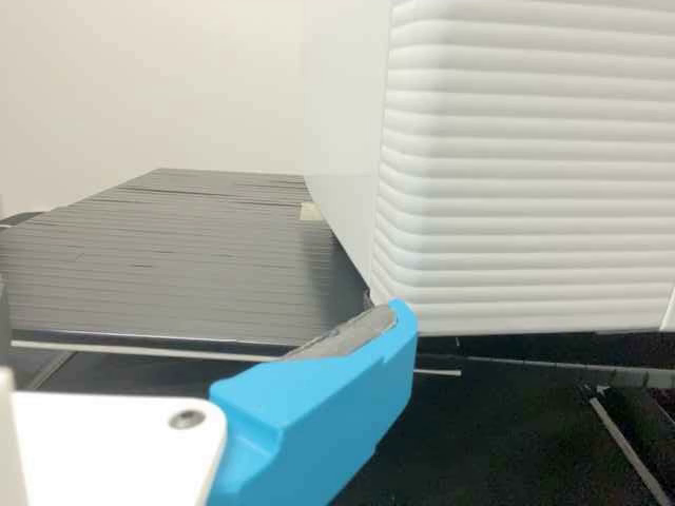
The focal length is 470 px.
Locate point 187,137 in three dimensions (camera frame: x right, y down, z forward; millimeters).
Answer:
(-237, -181, 754)

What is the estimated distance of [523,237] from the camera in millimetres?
166

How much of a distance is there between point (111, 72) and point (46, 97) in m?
0.111

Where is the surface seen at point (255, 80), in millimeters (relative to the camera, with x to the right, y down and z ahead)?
(-124, -260, 723)

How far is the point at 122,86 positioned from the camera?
73.2 centimetres

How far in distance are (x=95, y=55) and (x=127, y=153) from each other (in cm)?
14.8

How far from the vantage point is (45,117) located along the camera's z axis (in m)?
0.746

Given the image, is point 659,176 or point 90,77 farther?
point 90,77

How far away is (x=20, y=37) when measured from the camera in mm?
709

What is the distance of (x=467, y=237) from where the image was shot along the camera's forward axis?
0.164 metres

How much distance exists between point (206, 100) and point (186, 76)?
0.044 meters

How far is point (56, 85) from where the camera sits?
0.730m

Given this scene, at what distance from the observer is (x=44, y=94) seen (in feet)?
2.408

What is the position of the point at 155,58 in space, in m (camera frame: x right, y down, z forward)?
(-0.273, -0.291, 0.719)

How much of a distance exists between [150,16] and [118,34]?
54 mm

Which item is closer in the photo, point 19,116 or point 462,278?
point 462,278

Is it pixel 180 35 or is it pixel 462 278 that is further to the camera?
pixel 180 35

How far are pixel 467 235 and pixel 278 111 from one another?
62.5 cm

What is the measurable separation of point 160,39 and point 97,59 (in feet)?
0.333

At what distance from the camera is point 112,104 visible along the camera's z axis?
2.426ft

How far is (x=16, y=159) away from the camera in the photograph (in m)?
0.769
